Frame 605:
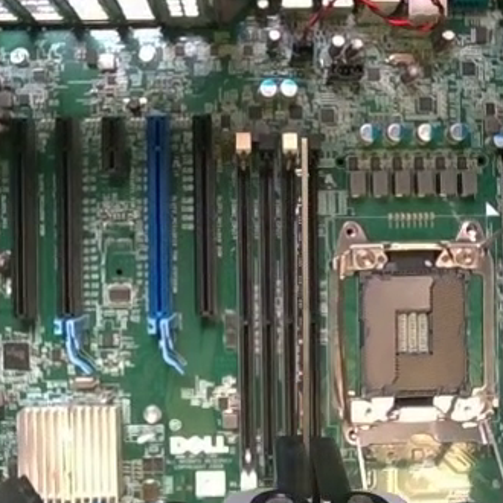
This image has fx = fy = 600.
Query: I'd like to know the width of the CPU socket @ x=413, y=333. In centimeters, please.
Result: 7.5 cm
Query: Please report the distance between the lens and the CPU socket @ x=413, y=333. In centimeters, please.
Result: 27.8 cm
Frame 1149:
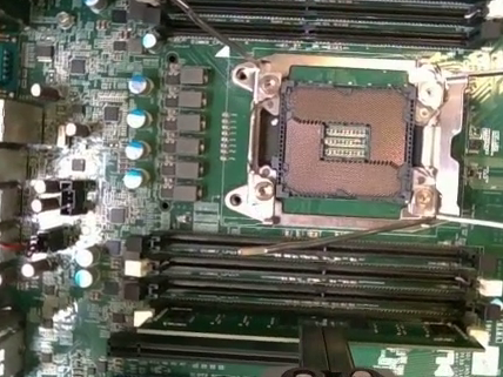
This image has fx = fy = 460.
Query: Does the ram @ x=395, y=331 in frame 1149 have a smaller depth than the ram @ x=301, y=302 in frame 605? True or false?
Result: true
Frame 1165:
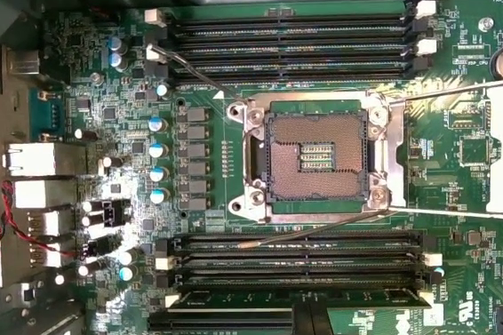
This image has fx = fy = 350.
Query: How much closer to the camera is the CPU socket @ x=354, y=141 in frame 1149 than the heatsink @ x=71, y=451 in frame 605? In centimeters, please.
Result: 6.2 cm
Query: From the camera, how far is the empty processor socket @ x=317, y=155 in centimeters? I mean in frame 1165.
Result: 20.4 cm
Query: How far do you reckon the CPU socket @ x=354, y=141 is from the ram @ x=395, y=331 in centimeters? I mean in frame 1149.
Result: 8.2 cm
